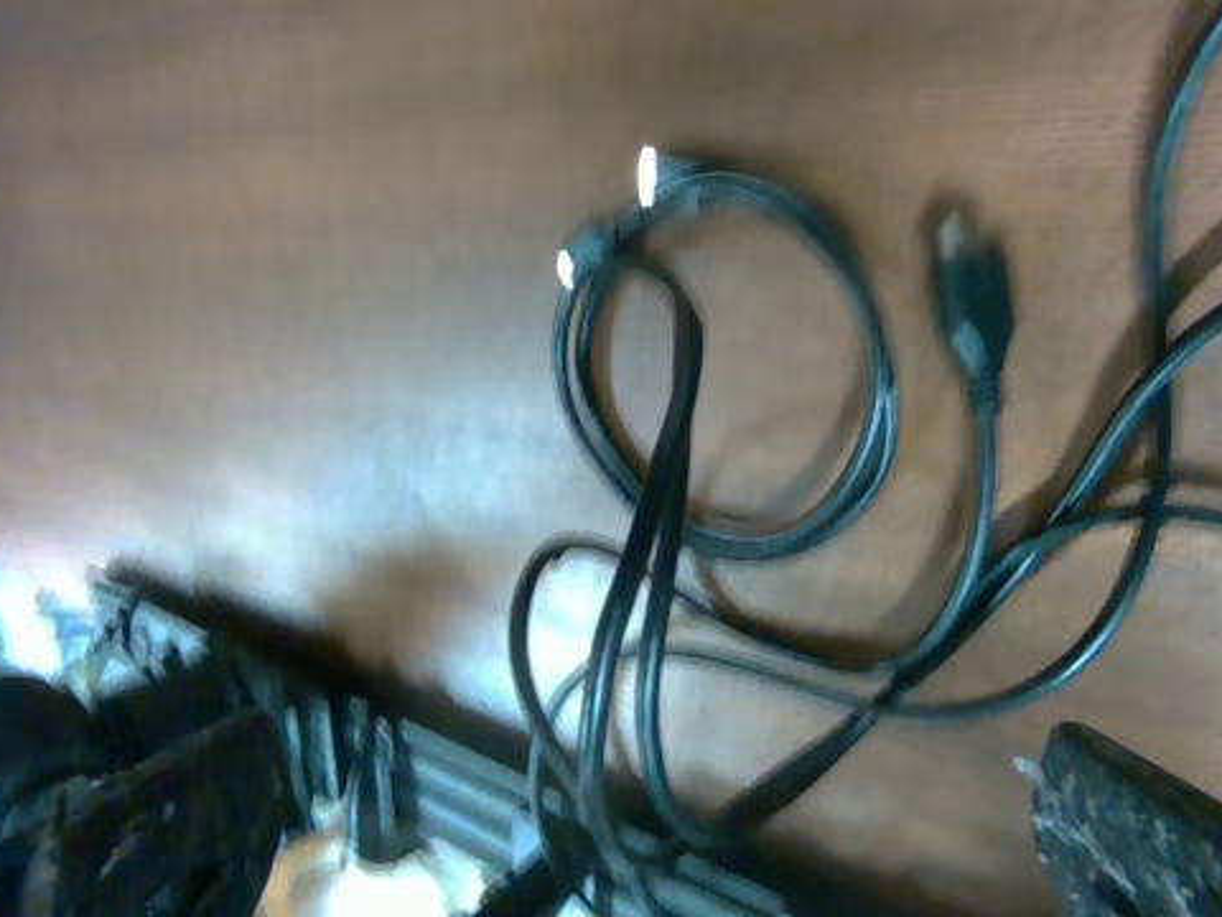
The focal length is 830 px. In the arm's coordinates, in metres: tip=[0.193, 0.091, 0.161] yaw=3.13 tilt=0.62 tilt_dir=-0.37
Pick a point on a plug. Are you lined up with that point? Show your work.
Plug: pixel (971, 266)
Spot straight below the gripper: (1008, 466)
Offset right in the picture ≈ -0.015 m
Offset up in the picture ≈ 0.056 m
Picture right, in the arm's axes = (cos(yaw), sin(yaw)) = (cos(3.13), sin(3.13)) = (-1.000, 0.012)
Picture up, in the arm's axes = (-sin(yaw), cos(yaw)) = (-0.012, -1.000)
Move = offset right * picture right + offset up * picture up = -0.015 * (-1.000, 0.012) + 0.056 * (-0.012, -1.000) = (0.014, -0.056) m
New position = tip + move = (0.193, 0.091) + (0.014, -0.056) = (0.207, 0.035) m
Length of the move = sqrt(0.014^2 + (-0.056)^2) = 0.058 m
Lined up (within 0.02 m)? 0.058 >= 0.02, so no
